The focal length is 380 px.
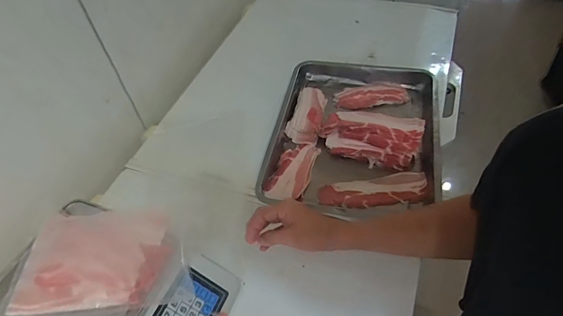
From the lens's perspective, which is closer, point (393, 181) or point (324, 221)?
point (324, 221)

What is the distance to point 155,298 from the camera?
523 mm

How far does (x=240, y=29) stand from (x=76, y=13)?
1.359 ft

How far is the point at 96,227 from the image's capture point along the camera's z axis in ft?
1.997

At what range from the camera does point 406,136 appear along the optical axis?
750 mm

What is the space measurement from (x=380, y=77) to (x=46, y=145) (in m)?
0.733

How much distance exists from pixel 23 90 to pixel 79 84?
0.337ft

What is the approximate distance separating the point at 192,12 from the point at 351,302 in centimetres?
92.0

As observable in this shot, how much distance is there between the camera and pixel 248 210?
75.1cm

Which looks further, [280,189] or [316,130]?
[316,130]

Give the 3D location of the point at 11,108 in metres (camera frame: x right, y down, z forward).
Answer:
(-0.493, -0.090, 0.700)

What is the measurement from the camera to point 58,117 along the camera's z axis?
0.768 meters

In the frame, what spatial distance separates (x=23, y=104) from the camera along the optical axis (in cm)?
71.3

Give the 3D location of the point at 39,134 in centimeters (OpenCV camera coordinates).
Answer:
(-47.1, -4.5, 74.5)

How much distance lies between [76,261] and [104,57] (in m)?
0.441

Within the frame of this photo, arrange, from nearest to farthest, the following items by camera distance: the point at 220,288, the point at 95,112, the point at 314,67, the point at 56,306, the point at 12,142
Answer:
1. the point at 56,306
2. the point at 220,288
3. the point at 12,142
4. the point at 95,112
5. the point at 314,67

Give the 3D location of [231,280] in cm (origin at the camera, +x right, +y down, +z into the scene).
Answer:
(-8.5, 20.8, 65.1)

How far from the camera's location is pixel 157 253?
584 millimetres

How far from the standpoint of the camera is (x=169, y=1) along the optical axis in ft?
3.581

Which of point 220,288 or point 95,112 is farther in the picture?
point 95,112

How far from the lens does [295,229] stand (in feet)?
1.852

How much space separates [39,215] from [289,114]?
0.552 meters

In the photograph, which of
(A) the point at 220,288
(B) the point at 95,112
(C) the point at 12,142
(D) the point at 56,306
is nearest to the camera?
(D) the point at 56,306
